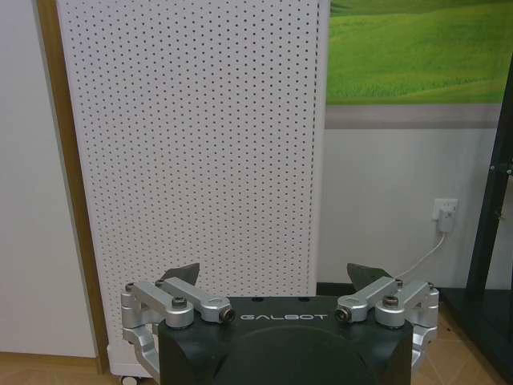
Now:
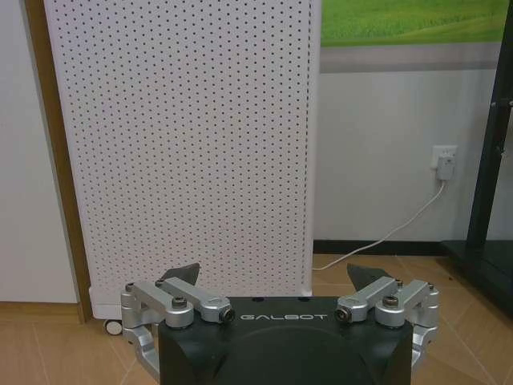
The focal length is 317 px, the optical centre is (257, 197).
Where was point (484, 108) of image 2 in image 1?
[484, 166]
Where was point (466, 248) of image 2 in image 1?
[464, 297]
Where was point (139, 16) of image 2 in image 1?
[157, 117]
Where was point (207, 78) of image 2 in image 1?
[218, 172]
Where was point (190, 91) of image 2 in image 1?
[202, 183]
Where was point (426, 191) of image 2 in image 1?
[426, 240]
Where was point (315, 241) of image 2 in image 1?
[319, 283]
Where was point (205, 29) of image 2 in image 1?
[217, 130]
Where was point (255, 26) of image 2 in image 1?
[263, 129]
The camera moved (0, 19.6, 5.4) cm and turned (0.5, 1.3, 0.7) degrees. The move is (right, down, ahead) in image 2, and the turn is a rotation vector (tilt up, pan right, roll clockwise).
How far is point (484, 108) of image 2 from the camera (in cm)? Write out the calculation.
Same point in image 1: (484, 166)
Lens distortion: small
Corrected for the turn = (484, 166) rotated by (-0.5, -1.3, -0.7) degrees = (473, 167)
Parallax in y = 167 - 108 = 59 px
Pixels from centre = 167 - 197 = -30 px
Depth = (focal length · move down - pixels from centre · move ahead) / parallax = (317 · 19.6 - (-30) · 5.4) / 59 = (6213.2 - (-162)) / 59 = 6375.2 / 59 = 108.1 cm
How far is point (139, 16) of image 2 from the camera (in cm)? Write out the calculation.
Same point in image 1: (157, 117)
Lens distortion: small
Corrected for the turn = (157, 117) rotated by (-0.5, -1.3, -0.7) degrees = (148, 121)
Parallax in y = 121 - 16 = 105 px
Pixels from centre = 121 - 197 = -76 px
Depth = (focal length · move down - pixels from centre · move ahead) / parallax = (317 · 19.6 - (-76) · 5.4) / 105 = (6213.2 - (-410.4)) / 105 = 6623.6 / 105 = 63.1 cm
